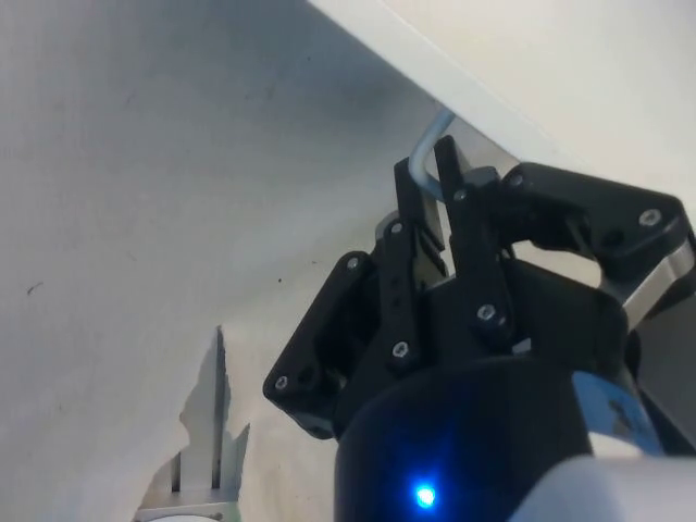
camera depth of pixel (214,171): 52.7 cm
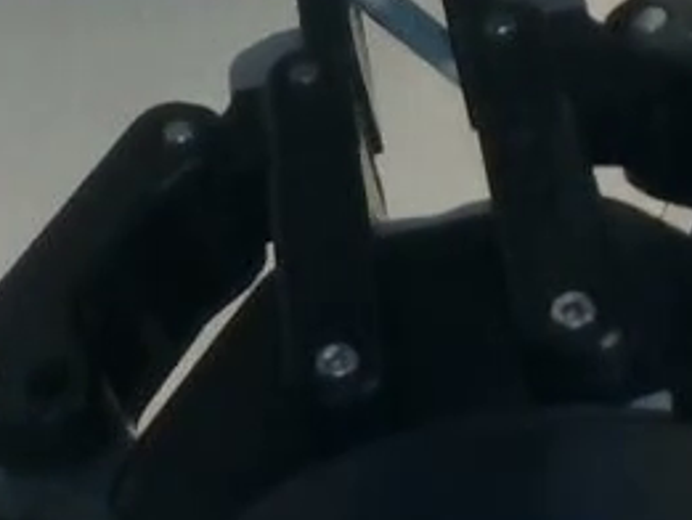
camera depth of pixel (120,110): 58.1 cm
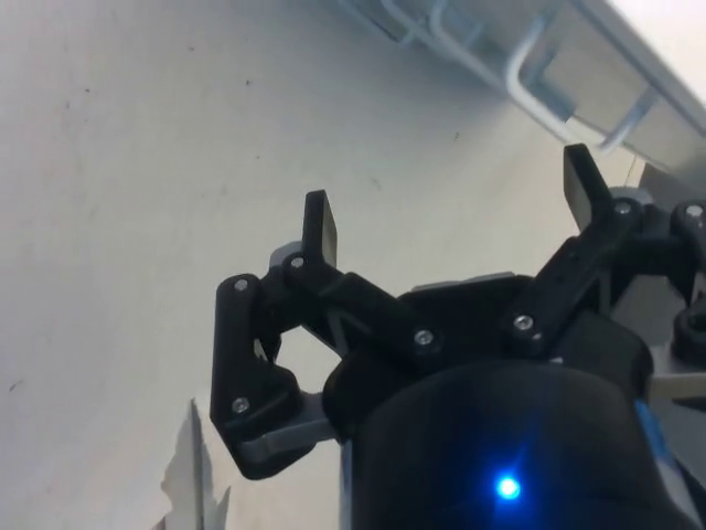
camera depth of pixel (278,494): 74.3 cm
